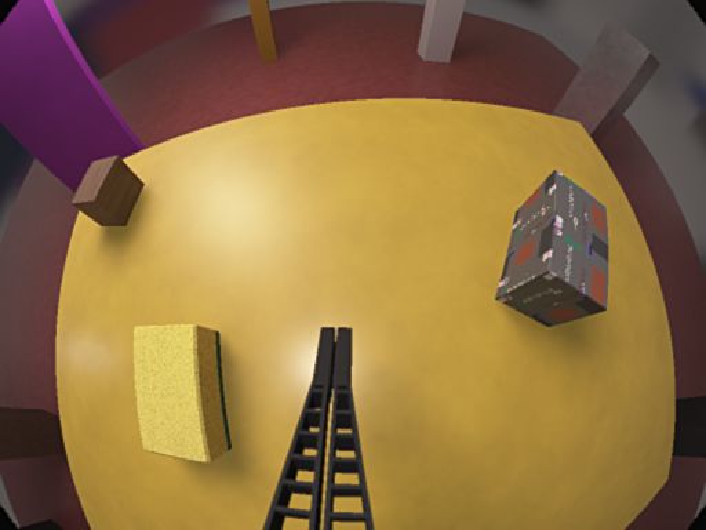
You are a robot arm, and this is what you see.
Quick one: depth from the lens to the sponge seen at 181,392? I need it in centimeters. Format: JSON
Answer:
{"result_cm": 13.2}
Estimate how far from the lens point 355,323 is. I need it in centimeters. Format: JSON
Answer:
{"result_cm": 18.7}
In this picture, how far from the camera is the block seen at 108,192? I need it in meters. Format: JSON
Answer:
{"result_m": 0.181}
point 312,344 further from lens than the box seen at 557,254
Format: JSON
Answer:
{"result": true}
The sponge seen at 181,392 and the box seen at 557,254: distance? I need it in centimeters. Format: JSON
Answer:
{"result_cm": 25.4}
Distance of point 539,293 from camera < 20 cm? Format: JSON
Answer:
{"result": true}
